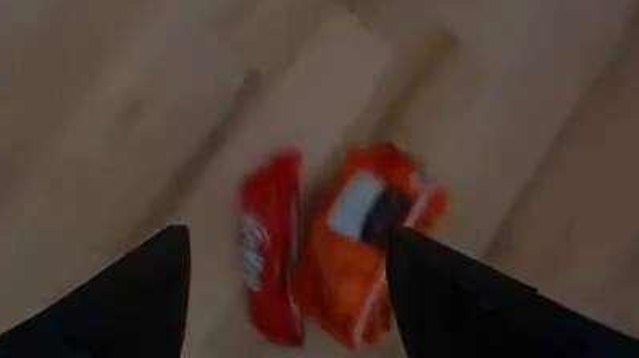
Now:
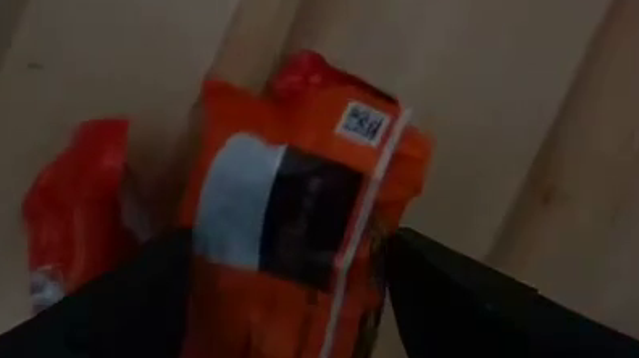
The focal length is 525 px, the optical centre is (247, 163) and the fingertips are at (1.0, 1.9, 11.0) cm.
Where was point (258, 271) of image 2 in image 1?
[356, 235]
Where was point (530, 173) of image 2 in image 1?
[495, 234]
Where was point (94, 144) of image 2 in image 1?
[284, 164]
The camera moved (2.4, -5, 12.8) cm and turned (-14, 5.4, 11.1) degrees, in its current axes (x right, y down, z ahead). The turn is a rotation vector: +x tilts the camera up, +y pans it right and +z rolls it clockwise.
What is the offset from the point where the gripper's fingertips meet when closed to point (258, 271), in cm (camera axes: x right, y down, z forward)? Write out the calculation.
In image 1: (356, 235)
Lens distortion: small
Without the rotation = (356, 235) rotated by (14, -5.4, -11.1) degrees = (305, 89)
Parallax in y = 89 - 271 = -182 px
Pixels from centre = 89 - 163 = -74 px
Depth = (focal length * move down - pixels from centre * move ahead) / parallax = (525 * (-5) - (-74) * 12.8) / (-182) = (-2625 - (-947.2)) / (-182) = -1677.8 / (-182) = 9.2 cm
Right of the camera = (x - centre x) * depth / focal length = (258 - 247) * 9.2 / 525 = 0.2 cm
Down from the camera = (y - centre y) * depth / focal length = (271 - 163) * 9.2 / 525 = 1.9 cm
Offset = (right, down, depth) - fingertips = (0.2, 1.9, 9.2) - (1.0, 1.9, 11.0) = (-0.8, 0.0, -1.8) cm
Between the fingers? yes
